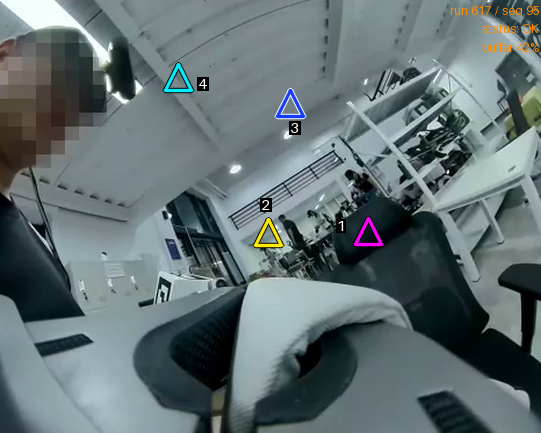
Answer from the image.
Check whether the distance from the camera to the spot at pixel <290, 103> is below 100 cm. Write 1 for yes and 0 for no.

0

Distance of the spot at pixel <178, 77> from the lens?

approximately 121 cm

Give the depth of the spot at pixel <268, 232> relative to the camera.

approximately 475 cm

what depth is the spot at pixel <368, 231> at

approximately 73 cm

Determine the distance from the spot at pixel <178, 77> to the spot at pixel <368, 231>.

approximately 192 cm

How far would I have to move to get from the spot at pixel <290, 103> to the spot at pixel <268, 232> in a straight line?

approximately 327 cm

